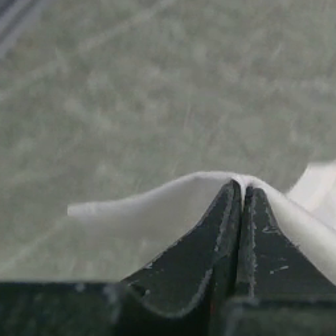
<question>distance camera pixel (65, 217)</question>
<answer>43.6cm</answer>
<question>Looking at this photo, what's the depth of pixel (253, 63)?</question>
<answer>53.5cm</answer>
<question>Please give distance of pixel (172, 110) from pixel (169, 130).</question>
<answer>2.2cm</answer>
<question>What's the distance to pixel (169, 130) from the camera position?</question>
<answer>48.5cm</answer>
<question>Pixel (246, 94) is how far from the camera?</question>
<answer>51.6cm</answer>
